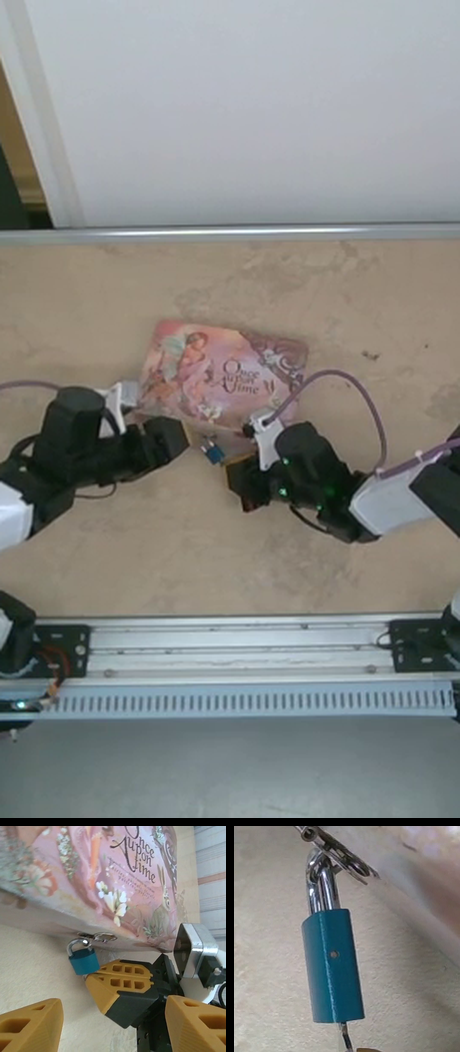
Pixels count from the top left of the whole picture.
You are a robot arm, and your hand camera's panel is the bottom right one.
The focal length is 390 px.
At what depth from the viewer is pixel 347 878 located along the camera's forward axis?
15.9 centimetres

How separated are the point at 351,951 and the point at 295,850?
0.361 feet

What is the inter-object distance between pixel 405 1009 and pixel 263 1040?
0.055 m

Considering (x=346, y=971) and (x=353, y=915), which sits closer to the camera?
(x=346, y=971)

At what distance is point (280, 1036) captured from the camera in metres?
0.142

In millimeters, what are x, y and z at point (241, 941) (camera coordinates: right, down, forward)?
(-46, 1, 173)

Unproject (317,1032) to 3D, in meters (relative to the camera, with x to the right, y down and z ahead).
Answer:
(-0.010, 0.032, 0.136)

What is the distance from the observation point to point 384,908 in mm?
145

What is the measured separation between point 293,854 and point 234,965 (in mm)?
57

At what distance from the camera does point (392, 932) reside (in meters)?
0.139

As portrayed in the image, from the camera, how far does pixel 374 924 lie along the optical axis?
14.4 cm

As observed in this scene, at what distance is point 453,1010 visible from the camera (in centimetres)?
11.8

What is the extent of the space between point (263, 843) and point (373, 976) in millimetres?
100

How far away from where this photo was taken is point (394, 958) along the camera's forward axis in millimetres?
134

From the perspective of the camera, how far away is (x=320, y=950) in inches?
3.30

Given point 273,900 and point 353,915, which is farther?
point 273,900

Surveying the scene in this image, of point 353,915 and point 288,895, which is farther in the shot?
point 288,895
